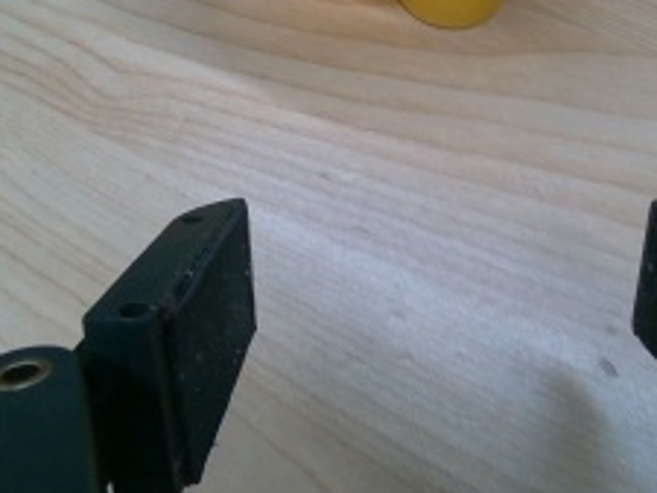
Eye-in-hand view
How far into the scene is the spot at column 91, row 86, counting from the camera? A rough figure will do.
16 cm
Estimate the camera's range to the spot at column 635, row 252. A rough figure will do.
13 cm
From where this photo was taken, how far away is the spot at column 354, row 167? A rough figure will do.
14 cm
